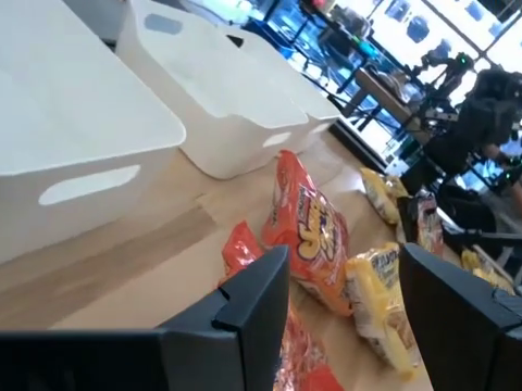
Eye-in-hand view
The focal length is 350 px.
What is the current distance between the fingertips and the white bin seen at (72, 136)? Measure in centimeters. Roughly is fine. 27
sideways move needed to align with the yellow packet seen at (374, 289)? Measure in centimeters. Roughly is fine. Use signs: + is left. -5
How much more must the gripper move forward for its fingers to be level with the yellow packet seen at (374, 289)? Measure in centimeters. Roughly is fine. 17
